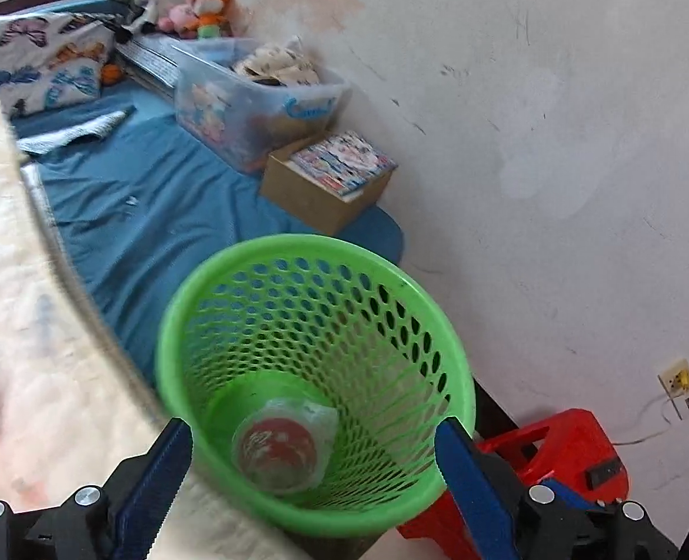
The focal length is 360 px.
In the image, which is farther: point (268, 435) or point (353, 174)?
point (353, 174)

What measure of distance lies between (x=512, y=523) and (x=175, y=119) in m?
1.157

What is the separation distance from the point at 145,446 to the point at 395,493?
195 mm

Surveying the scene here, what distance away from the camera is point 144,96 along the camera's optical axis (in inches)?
39.50

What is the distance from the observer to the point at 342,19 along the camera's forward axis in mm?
789

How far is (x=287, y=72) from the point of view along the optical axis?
77.1 centimetres

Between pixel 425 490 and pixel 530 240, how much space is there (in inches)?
27.21

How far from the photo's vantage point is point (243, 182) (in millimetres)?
821

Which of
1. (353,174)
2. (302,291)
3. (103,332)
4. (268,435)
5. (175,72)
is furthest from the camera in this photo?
(175,72)

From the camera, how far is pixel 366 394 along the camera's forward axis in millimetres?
436

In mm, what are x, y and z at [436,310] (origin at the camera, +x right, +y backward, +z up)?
(94, -362, -29)

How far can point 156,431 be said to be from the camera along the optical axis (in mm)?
164

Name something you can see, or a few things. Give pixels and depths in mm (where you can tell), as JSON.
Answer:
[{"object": "red printed cup", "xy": [275, 446], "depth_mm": 425}, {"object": "red plastic stool", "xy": [553, 456], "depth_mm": 554}, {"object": "green mesh basket", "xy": [217, 302]}]

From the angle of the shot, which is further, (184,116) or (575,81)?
(184,116)

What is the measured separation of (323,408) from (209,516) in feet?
1.054

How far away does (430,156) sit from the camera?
0.835 m

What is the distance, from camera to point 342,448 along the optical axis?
44.6cm

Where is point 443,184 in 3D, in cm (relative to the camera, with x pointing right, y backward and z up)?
(24.2, -84.5, 23.7)
